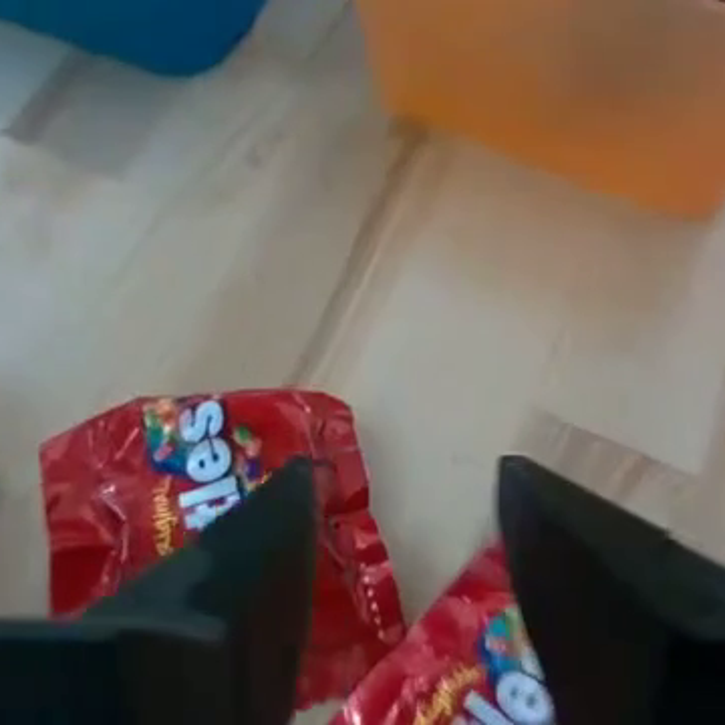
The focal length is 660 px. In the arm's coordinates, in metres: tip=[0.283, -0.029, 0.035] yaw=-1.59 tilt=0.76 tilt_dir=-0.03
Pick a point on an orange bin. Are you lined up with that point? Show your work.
Orange bin: pixel (641, 93)
Going straight down, the gripper lands at: (392, 531)
Error right in the picture ≈ 0.056 m
Error up in the picture ≈ 0.090 m
Picture right, in the arm's axes = (cos(yaw), sin(yaw)) = (cos(-1.59), sin(-1.59)) = (-0.019, -1.000)
Picture up, in the arm's axes = (-sin(yaw), cos(yaw)) = (1.000, -0.019)
Move = error right × picture right + error up × picture up = 0.056 × (-0.019, -1.000) + 0.090 × (1.000, -0.019) = (0.089, -0.058) m
New position = tip + move = (0.283, -0.029) + (0.089, -0.058) = (0.372, -0.087) m
Distance to move = √(0.089² + (-0.058)²) = 0.106 m
Lined up (within 0.02 m)? 0.106 ≥ 0.02, so no
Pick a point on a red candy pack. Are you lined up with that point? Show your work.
Red candy pack: pixel (158, 464)
Going straight down, the gripper lands at: (392, 531)
Error right in the picture ≈ -0.052 m
Error up in the picture ≈ 0.012 m
Picture right, in the arm's axes = (cos(yaw), sin(yaw)) = (cos(-1.59), sin(-1.59)) = (-0.019, -1.000)
Picture up, in the arm's axes = (-sin(yaw), cos(yaw)) = (1.000, -0.019)
Move = error right × picture right + error up × picture up = -0.052 × (-0.019, -1.000) + 0.012 × (1.000, -0.019) = (0.013, 0.052) m
New position = tip + move = (0.283, -0.029) + (0.013, 0.052) = (0.296, 0.023) m
Distance to move = √(0.013² + 0.052²) = 0.054 m
Lined up (within 0.02 m)? 0.054 ≥ 0.02, so no
